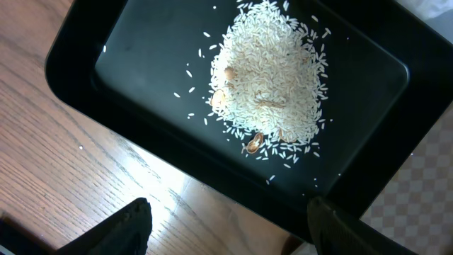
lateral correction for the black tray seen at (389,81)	right
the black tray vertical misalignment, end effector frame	up 0.019 meters
